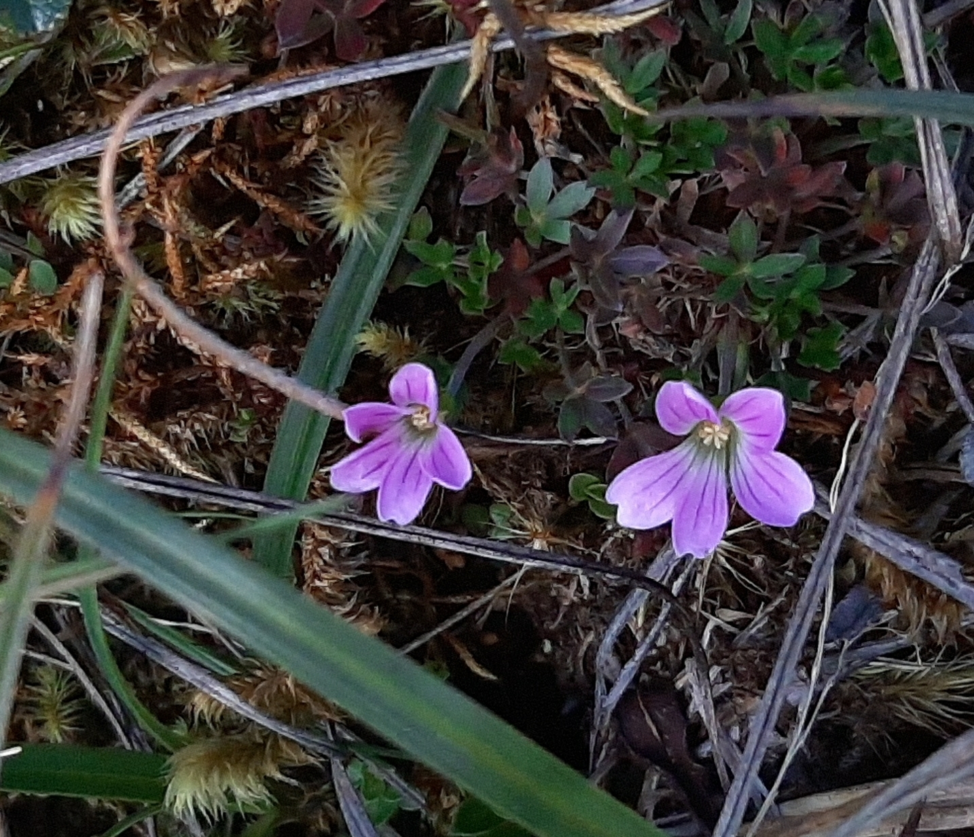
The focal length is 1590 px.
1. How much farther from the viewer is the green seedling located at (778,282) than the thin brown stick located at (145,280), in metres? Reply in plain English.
Relative to the thin brown stick located at (145,280), the green seedling located at (778,282) is further back by 0.020 m.
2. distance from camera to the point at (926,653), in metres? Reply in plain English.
The scene depth at the point at (926,653) is 0.147 m.
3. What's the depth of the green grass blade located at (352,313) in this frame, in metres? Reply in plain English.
The green grass blade located at (352,313) sits 0.136 m from the camera.
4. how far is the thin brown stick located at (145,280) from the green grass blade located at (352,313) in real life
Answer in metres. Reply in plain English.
The actual distance between the green grass blade located at (352,313) and the thin brown stick located at (145,280) is close to 0.025 m.
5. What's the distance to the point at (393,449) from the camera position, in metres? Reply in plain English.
The depth of the point at (393,449) is 0.133 m.
